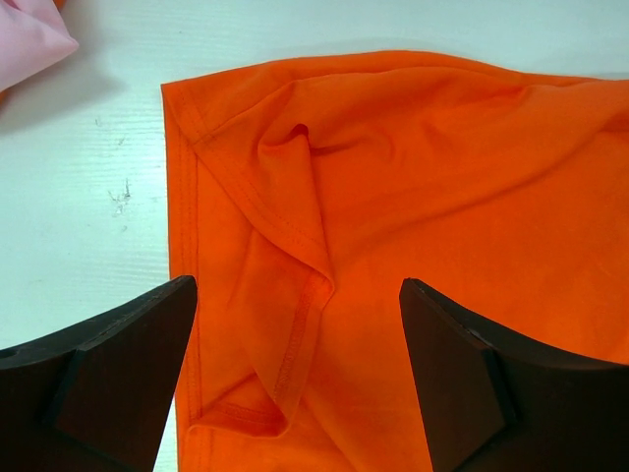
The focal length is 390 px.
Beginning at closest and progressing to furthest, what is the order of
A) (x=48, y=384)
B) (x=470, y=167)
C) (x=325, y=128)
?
(x=48, y=384), (x=325, y=128), (x=470, y=167)

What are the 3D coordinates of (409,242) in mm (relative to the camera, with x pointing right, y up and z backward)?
(68, 0, -264)

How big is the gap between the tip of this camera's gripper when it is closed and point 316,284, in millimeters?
106

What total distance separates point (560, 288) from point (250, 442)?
0.794 ft

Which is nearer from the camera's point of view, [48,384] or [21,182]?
[48,384]

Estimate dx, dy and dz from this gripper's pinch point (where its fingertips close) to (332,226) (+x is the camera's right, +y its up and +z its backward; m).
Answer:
(0.020, 0.027, -0.109)

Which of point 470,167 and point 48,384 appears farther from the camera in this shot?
point 470,167

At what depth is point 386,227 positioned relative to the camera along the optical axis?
0.26m

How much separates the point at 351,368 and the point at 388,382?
2.8cm

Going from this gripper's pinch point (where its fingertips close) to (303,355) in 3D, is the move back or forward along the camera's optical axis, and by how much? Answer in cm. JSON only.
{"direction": "forward", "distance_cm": 8.2}

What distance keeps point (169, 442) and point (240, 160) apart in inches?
7.46

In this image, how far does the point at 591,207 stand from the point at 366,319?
184 millimetres

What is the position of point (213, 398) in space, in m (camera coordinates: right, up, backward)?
(-0.063, -0.102, -0.249)

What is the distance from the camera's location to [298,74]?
0.24 m

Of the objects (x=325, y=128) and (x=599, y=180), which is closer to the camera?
(x=325, y=128)

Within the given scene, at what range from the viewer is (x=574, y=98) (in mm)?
255

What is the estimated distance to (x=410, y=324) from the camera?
135mm

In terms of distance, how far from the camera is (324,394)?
252 mm

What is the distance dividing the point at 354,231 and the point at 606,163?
0.19m

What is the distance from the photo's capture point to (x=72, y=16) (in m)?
0.24

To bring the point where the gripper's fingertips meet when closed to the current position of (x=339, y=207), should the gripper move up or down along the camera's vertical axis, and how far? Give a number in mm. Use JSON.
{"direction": "up", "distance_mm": 40}

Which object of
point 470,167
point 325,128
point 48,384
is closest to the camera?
point 48,384

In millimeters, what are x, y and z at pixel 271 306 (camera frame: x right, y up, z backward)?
(-24, -40, -240)

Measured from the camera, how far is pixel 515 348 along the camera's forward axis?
0.08 m

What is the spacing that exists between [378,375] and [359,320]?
0.04m

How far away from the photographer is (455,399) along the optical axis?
0.304 ft

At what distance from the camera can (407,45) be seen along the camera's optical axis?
0.27 meters
